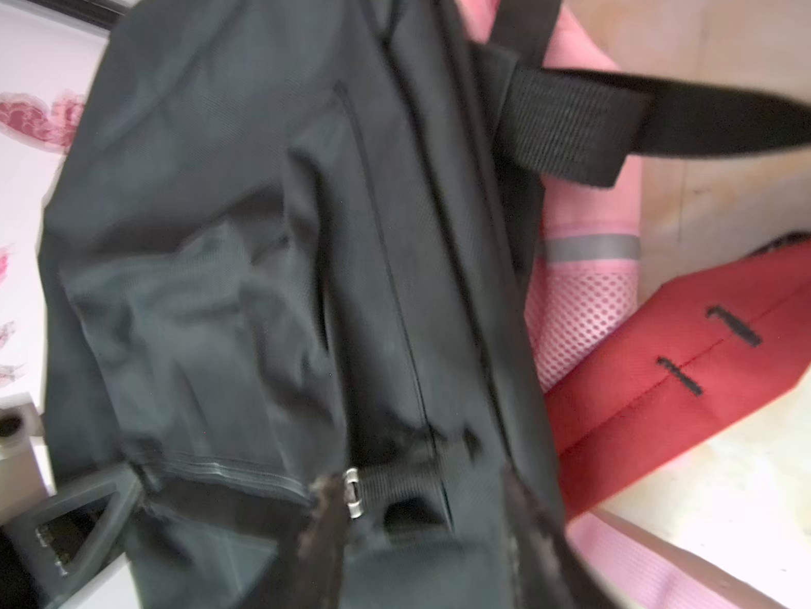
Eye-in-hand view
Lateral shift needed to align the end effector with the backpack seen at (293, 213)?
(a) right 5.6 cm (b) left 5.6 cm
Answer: b
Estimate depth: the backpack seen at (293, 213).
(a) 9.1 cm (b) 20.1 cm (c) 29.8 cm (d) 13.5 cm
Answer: d
